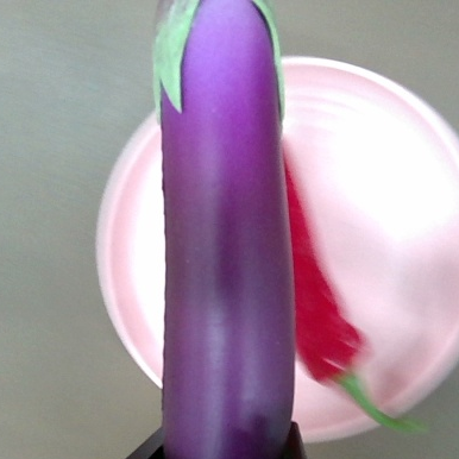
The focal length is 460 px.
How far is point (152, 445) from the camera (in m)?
0.140
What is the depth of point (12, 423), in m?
0.293
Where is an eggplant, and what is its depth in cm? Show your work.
Location: (228, 315)
Endpoints: (165, 284), (291, 287)
Span in the image = √((291 − 165)² + (287 − 284)²) = 126 px
True span ≈ 3.6 cm
Distance = focal length × true span ÷ span in the image = 460 × 3.6 ÷ 126 = 13.1 cm
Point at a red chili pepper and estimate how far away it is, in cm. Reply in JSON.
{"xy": [328, 344], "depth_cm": 23.4}
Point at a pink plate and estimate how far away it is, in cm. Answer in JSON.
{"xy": [391, 189], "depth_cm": 24.2}
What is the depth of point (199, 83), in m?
0.123
